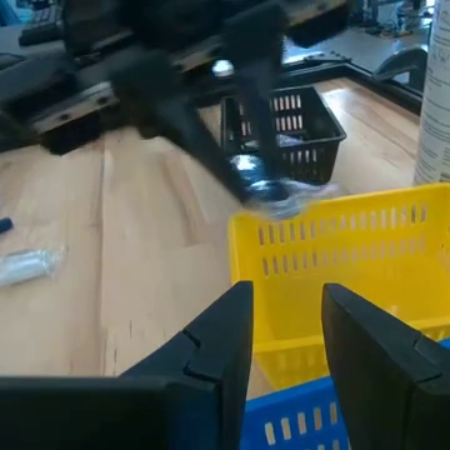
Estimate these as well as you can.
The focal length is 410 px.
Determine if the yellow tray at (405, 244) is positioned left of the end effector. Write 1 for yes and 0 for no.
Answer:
0
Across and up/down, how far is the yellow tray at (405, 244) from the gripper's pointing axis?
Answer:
right: 95 mm, then down: 57 mm
